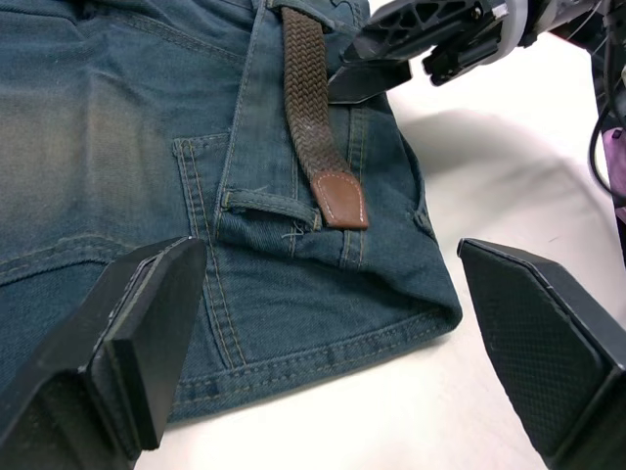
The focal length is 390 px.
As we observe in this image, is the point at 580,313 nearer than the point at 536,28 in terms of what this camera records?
Yes

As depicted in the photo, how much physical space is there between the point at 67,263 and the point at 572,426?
7.54 inches

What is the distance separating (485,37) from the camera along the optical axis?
0.208 metres

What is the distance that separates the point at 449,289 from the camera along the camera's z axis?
0.210 m

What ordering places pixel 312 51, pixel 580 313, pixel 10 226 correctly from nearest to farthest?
pixel 580 313, pixel 10 226, pixel 312 51

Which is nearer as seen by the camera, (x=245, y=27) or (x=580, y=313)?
(x=580, y=313)

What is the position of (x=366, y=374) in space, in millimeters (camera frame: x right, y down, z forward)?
(27, 71, 195)

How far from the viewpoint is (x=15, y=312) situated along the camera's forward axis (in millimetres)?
159

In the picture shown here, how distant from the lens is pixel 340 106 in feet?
0.816

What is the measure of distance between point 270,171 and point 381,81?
9.4 cm

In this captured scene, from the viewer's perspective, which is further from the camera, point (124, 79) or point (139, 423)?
point (124, 79)

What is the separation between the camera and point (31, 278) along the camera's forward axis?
166mm

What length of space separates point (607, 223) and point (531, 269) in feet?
1.014

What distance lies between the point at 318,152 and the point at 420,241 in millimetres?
78

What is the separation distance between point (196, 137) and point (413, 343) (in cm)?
17.2

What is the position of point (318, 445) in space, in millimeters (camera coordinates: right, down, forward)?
(2, 95, 173)

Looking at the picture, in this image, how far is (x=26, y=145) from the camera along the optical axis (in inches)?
7.88

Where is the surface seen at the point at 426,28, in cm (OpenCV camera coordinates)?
(5.8, -10.5, 19.6)

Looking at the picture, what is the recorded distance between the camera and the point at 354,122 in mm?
245

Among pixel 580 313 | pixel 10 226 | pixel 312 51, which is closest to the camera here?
pixel 580 313

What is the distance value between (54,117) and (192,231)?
4.15 inches

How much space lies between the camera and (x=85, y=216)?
191 mm

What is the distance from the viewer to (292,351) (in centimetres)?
18.0
